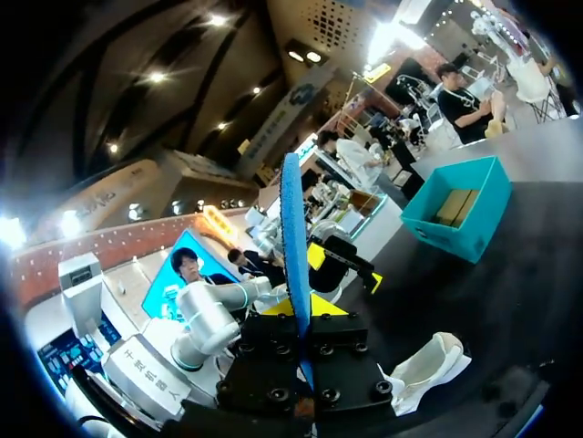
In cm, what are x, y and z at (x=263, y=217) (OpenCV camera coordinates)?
(-46.3, -7.7, 214.1)

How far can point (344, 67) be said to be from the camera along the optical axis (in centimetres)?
448.3

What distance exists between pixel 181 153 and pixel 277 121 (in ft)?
10.622

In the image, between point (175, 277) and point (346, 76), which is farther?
point (346, 76)

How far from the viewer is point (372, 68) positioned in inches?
167.68

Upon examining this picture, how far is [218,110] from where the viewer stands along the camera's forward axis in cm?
428.0

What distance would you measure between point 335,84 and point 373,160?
5267mm

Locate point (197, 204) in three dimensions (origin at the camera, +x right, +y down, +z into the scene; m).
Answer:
(-3.029, -0.552, 4.793)

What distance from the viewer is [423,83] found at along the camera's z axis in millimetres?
3714

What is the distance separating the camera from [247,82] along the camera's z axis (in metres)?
4.217

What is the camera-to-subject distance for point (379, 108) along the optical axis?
5.172 meters

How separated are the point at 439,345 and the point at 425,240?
18.76 inches

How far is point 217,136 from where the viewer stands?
5042mm

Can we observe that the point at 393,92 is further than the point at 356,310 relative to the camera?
Yes

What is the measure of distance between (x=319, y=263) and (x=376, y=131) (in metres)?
6.011

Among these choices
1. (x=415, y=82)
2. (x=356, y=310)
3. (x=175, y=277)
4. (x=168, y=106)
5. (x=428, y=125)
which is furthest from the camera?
(x=415, y=82)

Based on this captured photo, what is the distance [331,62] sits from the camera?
448.1cm

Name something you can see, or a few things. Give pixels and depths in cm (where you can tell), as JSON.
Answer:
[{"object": "insole", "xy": [293, 228]}, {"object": "shoe", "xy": [427, 365], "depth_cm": 23.2}]
